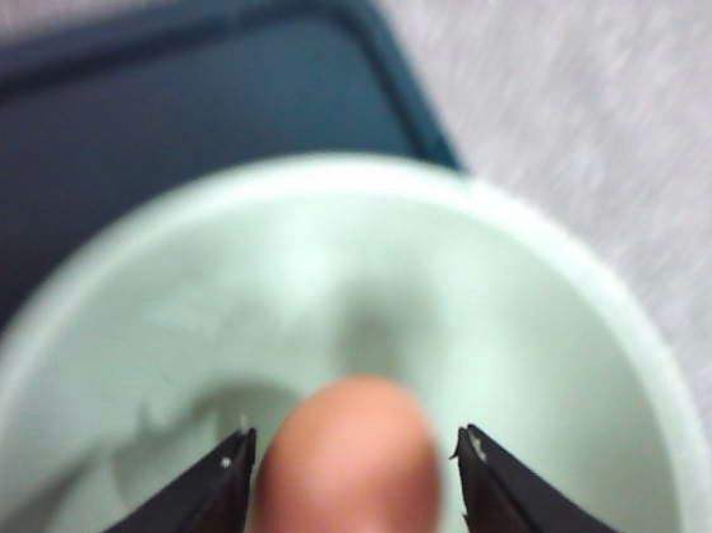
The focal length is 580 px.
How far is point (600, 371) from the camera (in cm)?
13.8
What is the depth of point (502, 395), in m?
0.156
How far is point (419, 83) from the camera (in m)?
0.200
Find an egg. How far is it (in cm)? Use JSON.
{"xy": [341, 532], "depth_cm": 9.3}
